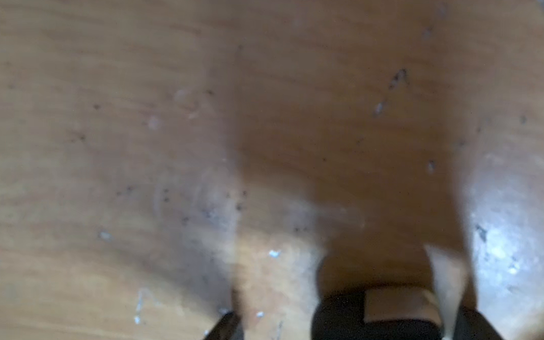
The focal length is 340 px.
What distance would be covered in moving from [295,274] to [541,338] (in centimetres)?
7.1

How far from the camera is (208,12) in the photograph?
0.065 meters

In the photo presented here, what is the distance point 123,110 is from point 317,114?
41 mm

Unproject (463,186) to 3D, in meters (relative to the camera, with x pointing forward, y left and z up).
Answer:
(0.070, -0.043, -0.004)

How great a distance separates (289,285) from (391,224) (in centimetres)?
3.2

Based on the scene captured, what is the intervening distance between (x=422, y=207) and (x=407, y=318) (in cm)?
2.3

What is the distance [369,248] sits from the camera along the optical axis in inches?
3.28

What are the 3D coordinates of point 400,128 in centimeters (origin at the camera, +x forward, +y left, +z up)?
(6.7, -2.7, 0.8)

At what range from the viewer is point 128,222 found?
9.4cm

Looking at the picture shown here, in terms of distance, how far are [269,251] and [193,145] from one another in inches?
1.22

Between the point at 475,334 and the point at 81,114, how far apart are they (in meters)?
0.102

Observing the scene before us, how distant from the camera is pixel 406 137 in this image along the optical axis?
6.7 cm

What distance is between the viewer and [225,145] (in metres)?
0.078

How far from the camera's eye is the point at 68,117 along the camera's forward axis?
0.271ft

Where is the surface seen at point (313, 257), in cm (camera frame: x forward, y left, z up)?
(8.8, -1.1, -2.0)

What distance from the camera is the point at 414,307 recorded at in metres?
0.077

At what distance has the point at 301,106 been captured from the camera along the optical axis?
0.070m

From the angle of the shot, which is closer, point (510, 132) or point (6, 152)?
point (510, 132)

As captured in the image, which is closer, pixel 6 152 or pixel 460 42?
pixel 460 42

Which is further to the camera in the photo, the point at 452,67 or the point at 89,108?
the point at 89,108

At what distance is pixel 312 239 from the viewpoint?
85 millimetres
